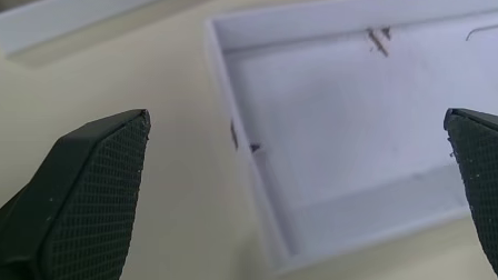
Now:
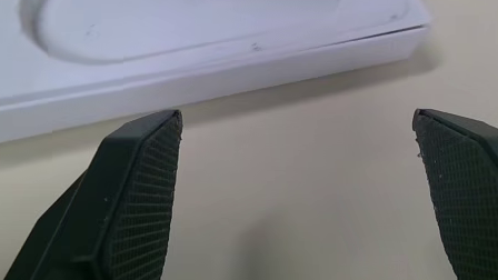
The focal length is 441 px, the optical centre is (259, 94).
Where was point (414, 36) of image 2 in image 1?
moved
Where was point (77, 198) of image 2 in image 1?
on the gripper
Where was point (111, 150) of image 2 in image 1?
on the gripper
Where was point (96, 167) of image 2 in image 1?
on the gripper
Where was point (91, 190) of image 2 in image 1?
on the gripper
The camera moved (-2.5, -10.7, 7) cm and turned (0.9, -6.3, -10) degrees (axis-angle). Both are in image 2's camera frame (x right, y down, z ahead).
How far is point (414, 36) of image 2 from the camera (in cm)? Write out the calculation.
Match in image 1: it moved, so can't triangulate
Depth by eye: about 17.3 cm
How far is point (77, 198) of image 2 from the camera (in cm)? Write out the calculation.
Match in image 1: it moves with the camera, so can't triangulate
Depth by eye: about 6.4 cm
